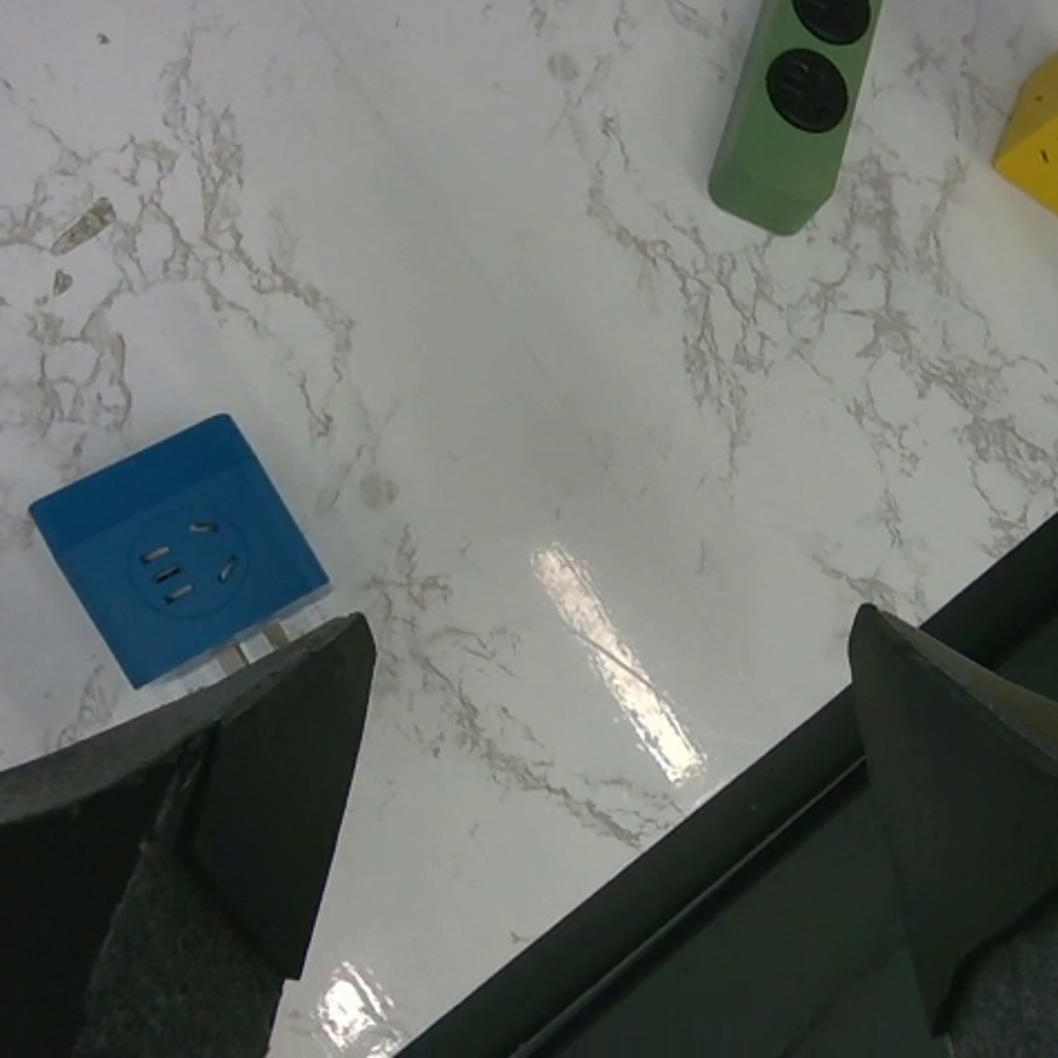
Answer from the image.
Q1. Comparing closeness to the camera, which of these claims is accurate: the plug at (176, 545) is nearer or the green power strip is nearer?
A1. The plug is nearer

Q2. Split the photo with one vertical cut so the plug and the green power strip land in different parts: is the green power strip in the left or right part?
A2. Right

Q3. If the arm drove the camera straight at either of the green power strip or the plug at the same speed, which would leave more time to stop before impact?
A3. The green power strip

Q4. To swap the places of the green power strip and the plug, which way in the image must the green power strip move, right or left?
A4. Left

